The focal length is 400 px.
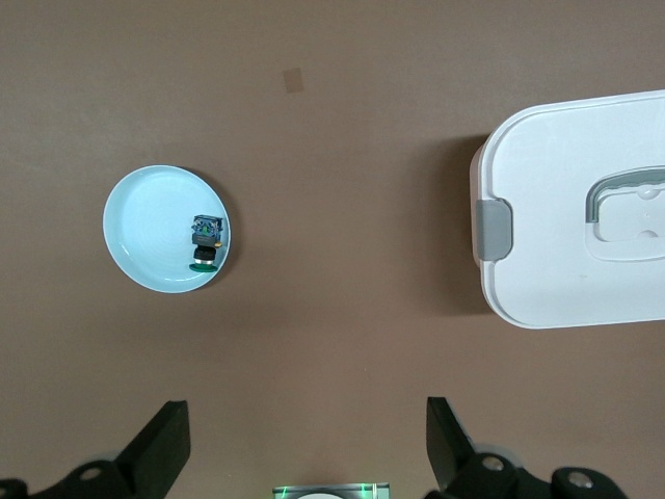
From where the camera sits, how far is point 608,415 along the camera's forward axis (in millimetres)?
628

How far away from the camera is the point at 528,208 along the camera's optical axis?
16.17 inches

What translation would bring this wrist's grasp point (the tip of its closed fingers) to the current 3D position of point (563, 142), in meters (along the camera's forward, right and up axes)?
(0.230, 0.235, 0.172)

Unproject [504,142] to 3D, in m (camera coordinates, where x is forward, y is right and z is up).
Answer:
(0.398, 0.167, 0.110)

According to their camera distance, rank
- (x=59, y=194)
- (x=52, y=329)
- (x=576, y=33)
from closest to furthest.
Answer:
(x=576, y=33)
(x=59, y=194)
(x=52, y=329)

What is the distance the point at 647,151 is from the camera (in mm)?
395

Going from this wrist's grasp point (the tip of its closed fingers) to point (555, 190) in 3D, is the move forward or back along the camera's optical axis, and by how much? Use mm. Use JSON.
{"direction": "forward", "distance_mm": 241}

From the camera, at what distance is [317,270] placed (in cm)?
59.6

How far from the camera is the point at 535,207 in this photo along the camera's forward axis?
410mm

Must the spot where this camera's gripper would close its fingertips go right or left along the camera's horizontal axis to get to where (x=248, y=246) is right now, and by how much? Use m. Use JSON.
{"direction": "left", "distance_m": 0.117}

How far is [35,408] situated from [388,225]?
66.0cm

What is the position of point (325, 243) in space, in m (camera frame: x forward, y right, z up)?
(0.586, -0.015, 0.015)

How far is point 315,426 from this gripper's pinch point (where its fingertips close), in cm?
53.9

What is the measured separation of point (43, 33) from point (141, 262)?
0.332 metres

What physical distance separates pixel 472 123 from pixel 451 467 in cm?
50.9

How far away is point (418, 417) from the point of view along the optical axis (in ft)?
2.111

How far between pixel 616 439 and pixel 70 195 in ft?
3.025

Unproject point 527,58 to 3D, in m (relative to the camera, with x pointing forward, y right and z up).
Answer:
(0.518, 0.249, 0.254)

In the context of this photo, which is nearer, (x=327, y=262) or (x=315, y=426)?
(x=327, y=262)

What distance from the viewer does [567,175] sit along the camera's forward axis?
402 mm

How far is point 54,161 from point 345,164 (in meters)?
0.420

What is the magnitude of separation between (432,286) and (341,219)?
16.7 cm

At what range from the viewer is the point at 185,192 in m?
0.575

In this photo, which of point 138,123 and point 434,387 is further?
point 434,387

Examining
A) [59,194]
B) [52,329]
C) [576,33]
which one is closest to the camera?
[576,33]

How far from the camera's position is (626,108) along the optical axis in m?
0.385

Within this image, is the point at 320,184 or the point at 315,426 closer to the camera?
the point at 320,184
